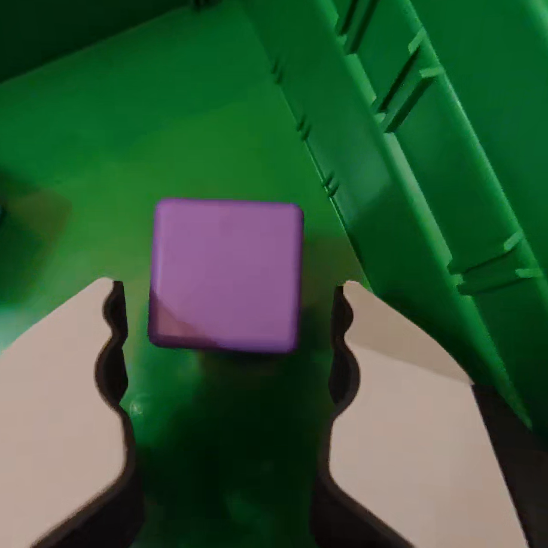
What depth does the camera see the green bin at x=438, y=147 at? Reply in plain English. Looking through the camera, the green bin at x=438, y=147 is about 11.7 centimeters away.
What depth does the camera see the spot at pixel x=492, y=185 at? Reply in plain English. Looking through the camera, the spot at pixel x=492, y=185 is about 10.6 centimeters away.
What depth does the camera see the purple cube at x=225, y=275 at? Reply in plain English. Looking through the camera, the purple cube at x=225, y=275 is about 12.7 centimeters away.
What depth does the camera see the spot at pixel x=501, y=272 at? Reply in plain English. Looking through the camera, the spot at pixel x=501, y=272 is about 11.2 centimeters away.
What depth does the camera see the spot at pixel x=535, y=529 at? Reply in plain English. Looking through the camera, the spot at pixel x=535, y=529 is about 6.6 centimeters away.
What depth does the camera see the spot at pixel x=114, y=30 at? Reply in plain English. Looking through the camera, the spot at pixel x=114, y=30 is about 18.3 centimeters away.
